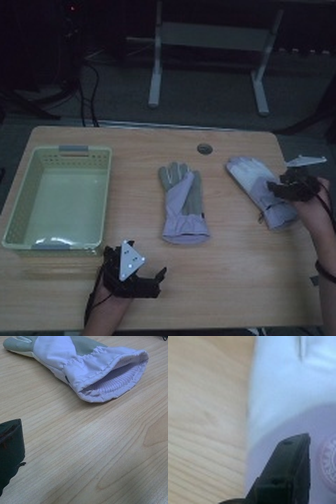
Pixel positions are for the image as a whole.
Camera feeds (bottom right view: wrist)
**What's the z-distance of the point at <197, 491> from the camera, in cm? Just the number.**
18

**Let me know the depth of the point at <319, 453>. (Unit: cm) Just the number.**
13

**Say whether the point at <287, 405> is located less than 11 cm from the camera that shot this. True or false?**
false

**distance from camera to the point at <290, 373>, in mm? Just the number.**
164

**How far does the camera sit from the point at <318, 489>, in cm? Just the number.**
13

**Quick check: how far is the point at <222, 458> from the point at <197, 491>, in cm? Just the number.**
2

